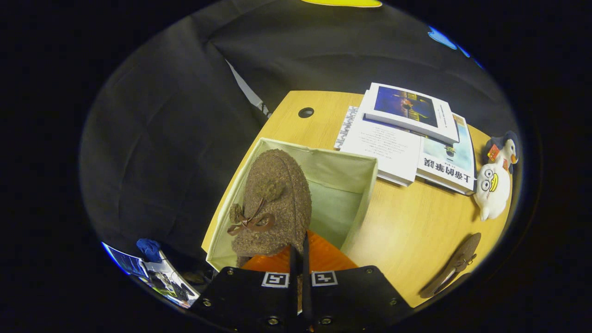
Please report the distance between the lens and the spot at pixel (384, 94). 29.9cm
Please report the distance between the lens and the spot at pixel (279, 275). 6.4cm
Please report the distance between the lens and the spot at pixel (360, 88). 44.7cm
